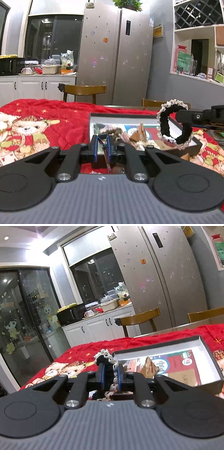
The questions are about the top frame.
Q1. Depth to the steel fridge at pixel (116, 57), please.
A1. about 1432 millimeters

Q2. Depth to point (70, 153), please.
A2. about 83 millimeters

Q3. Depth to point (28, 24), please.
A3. about 1565 millimeters

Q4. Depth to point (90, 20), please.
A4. about 1181 millimeters

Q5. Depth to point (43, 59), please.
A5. about 1886 millimeters

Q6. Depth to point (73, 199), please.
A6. about 43 millimeters

